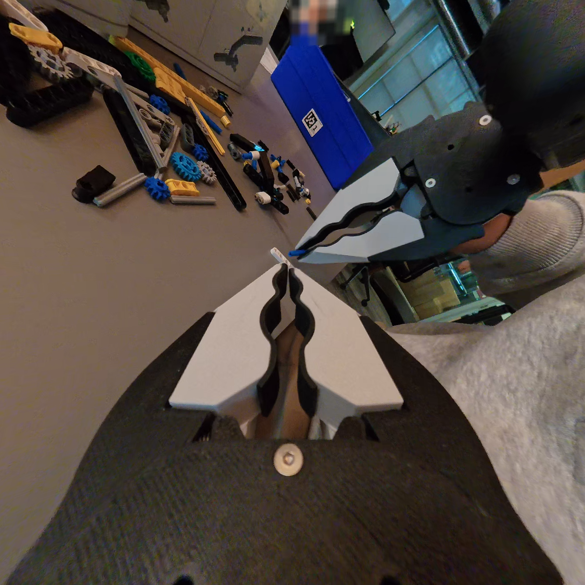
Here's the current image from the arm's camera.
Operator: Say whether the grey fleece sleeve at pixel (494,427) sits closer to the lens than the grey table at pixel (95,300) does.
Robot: Nope
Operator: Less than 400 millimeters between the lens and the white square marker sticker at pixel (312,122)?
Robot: Nope
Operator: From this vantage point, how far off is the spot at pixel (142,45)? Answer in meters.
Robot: 0.208 meters
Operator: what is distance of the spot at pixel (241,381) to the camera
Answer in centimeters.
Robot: 7.0 centimeters
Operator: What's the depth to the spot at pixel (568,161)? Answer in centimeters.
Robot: 13.4 centimeters
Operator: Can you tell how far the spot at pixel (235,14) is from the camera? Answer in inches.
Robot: 10.1 inches
